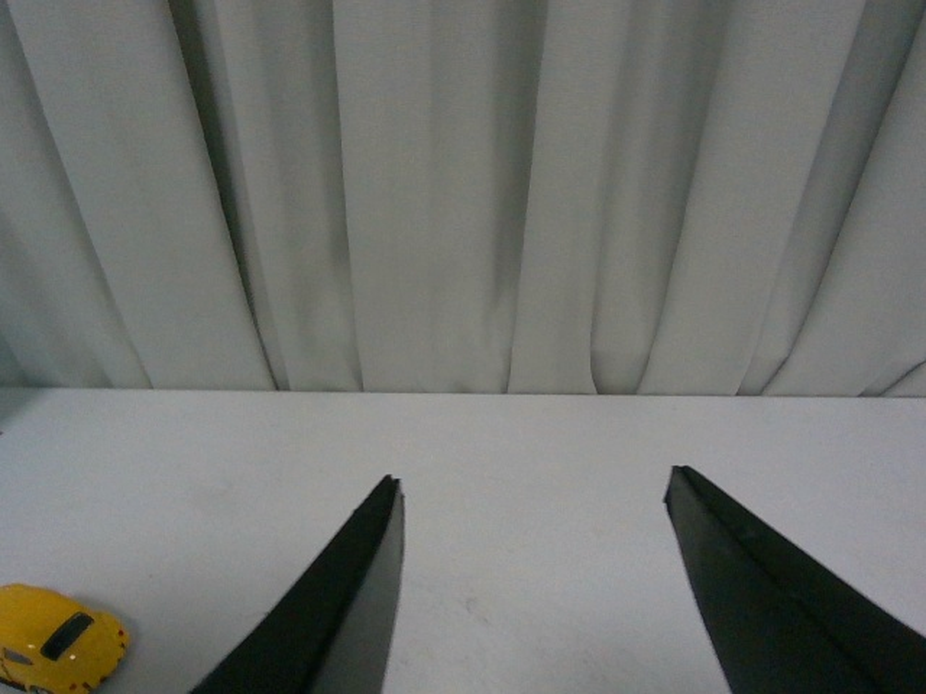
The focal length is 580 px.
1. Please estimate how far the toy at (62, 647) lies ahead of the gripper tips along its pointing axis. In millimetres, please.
About 111 millimetres
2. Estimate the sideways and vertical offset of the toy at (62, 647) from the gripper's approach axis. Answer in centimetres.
Left: 22 centimetres, down: 22 centimetres
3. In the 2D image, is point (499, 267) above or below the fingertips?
Above
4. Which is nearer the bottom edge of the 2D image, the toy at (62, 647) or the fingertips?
The toy at (62, 647)
